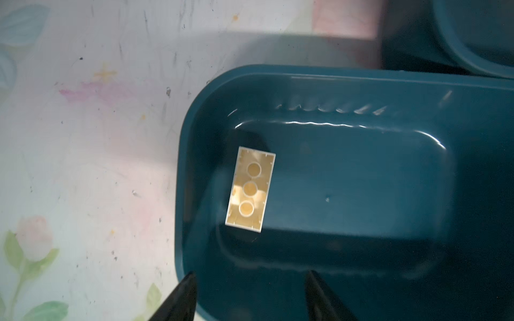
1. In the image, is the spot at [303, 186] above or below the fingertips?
above
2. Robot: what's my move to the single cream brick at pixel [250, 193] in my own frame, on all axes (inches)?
right by 0.1 inches, up by 0.2 inches, forward by 2.7 inches
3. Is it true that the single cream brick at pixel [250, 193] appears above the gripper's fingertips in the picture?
yes
